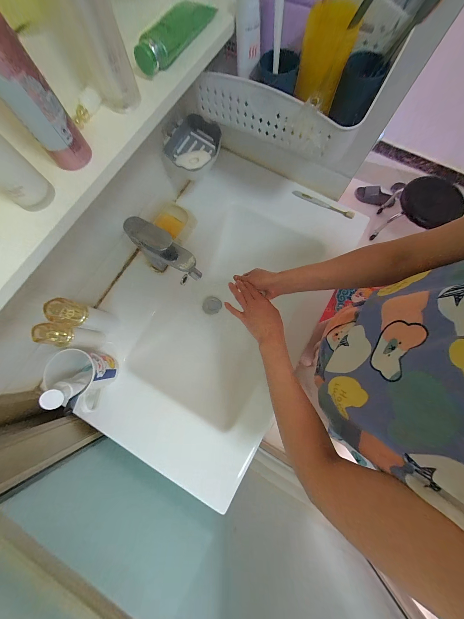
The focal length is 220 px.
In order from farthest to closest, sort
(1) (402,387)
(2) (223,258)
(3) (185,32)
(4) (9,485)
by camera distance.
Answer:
1. (2) (223,258)
2. (3) (185,32)
3. (4) (9,485)
4. (1) (402,387)

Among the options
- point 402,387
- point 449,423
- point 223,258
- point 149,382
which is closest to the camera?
point 449,423

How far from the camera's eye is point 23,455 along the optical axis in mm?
350

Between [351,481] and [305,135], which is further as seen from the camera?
[305,135]

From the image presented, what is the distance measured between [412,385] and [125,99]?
48.1cm

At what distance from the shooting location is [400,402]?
0.23 metres

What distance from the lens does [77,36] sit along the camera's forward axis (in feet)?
0.72

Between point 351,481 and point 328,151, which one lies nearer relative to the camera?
point 351,481

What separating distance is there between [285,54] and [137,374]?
0.70m

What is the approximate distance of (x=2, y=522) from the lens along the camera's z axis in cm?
25.9

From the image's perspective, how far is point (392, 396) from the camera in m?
0.25

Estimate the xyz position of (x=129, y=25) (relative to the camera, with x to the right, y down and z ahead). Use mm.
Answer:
(-122, -340, 258)

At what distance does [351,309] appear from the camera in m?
0.44

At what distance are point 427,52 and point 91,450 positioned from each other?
36.85 inches

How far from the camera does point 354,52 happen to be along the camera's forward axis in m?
0.34

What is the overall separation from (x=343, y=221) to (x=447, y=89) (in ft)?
3.52

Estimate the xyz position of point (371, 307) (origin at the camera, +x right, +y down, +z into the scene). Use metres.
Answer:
(0.219, -0.004, 0.337)

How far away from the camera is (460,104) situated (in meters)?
1.04

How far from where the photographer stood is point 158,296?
2.121 feet

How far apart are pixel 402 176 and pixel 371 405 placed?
1.75 meters

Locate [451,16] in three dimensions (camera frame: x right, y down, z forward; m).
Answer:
(0.301, -0.403, 0.296)

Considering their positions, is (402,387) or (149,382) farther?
(149,382)

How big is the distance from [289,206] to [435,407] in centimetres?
58.3
